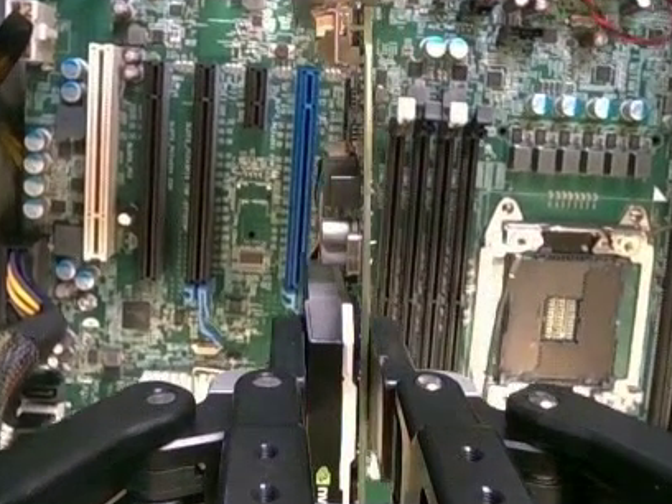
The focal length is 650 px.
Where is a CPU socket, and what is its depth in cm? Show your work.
Pixel: (574, 317)
Endpoints: (475, 299), (649, 310)
Apparent span = sqrt((649 - 475)**2 + (310 - 299)**2) = 174 px
Actual span ~ 7.7 cm
Depth = focal length * actual span / apparent span = 650 * 7.7 / 174 = 28.8 cm
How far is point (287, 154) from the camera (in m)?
0.270
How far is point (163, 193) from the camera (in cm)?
26.6
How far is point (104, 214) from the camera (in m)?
0.257
